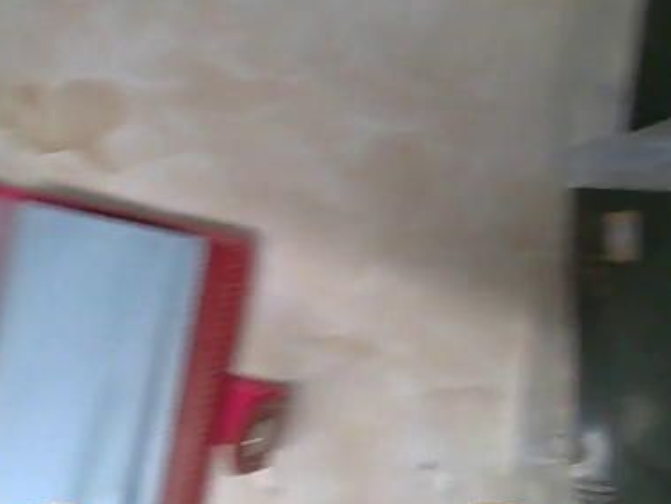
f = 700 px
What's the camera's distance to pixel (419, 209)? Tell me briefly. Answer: Around 20.7 centimetres.
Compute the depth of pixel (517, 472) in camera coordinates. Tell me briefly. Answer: Maybe 20.0 centimetres.
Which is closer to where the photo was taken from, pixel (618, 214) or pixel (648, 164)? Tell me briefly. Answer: Looks like pixel (618, 214).
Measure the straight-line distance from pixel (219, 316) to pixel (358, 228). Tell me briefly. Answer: ~4.9 centimetres
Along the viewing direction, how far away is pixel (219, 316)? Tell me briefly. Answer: Estimated at 20.8 centimetres.
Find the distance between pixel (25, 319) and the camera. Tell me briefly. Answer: 21.5 centimetres.
